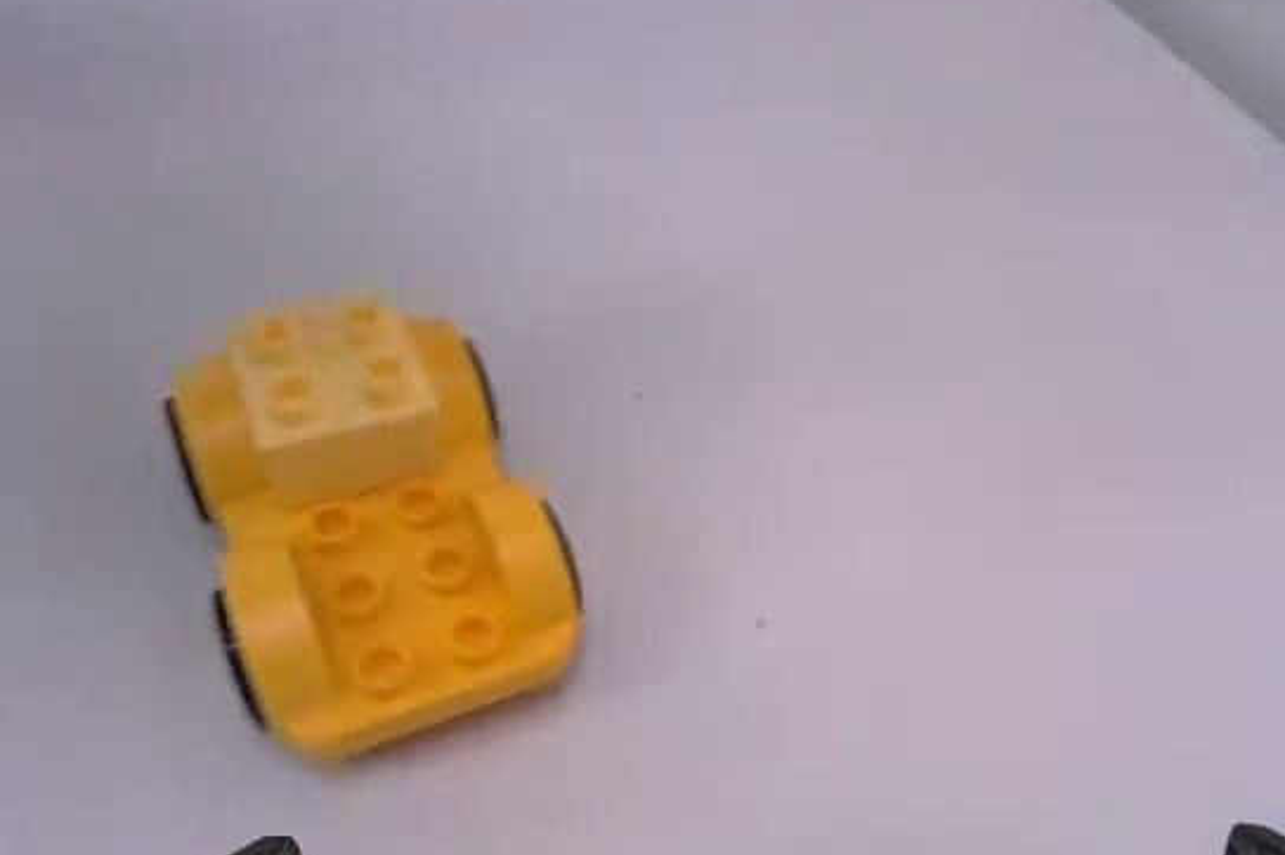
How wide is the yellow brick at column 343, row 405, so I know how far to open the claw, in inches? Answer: 1.2in.
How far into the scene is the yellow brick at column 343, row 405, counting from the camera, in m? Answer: 0.169m.
